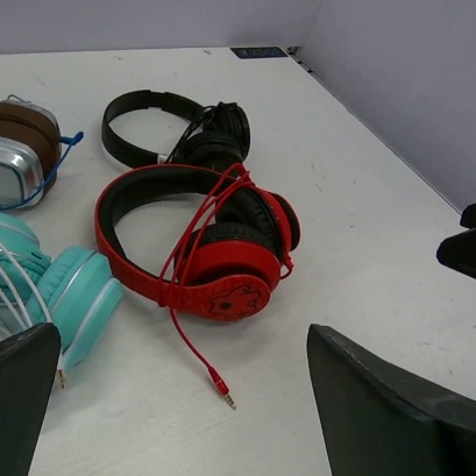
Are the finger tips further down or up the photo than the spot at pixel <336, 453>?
Up.
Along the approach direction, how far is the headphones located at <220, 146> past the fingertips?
32.7 cm.
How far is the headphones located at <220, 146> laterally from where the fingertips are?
2.7 cm to the right.
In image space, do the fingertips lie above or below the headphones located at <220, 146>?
Below.
